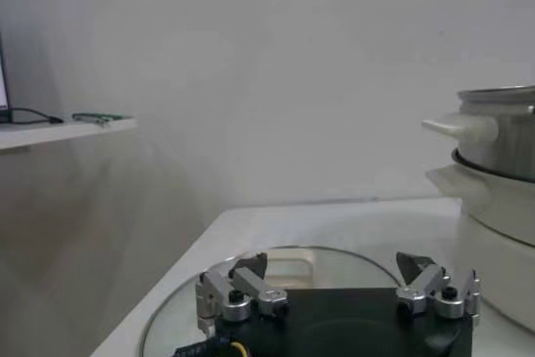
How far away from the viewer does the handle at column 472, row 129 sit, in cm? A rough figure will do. 28
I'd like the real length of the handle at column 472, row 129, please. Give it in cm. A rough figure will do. 7
